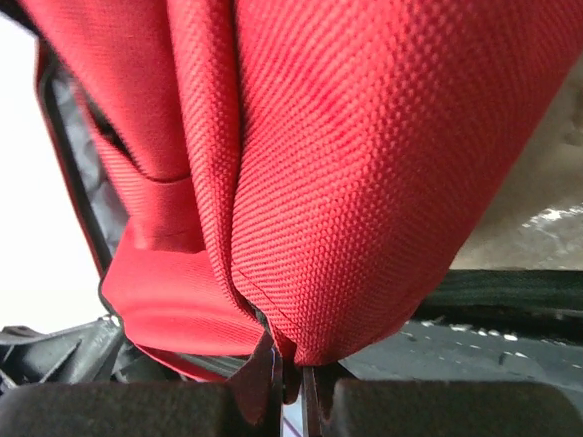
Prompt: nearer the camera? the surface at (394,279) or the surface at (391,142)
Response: the surface at (391,142)

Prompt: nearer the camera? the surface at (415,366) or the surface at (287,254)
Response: the surface at (287,254)

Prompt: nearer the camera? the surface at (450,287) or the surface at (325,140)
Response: the surface at (325,140)

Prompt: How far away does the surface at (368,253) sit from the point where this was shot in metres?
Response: 0.085 m

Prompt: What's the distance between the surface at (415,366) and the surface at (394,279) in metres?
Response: 0.160 m

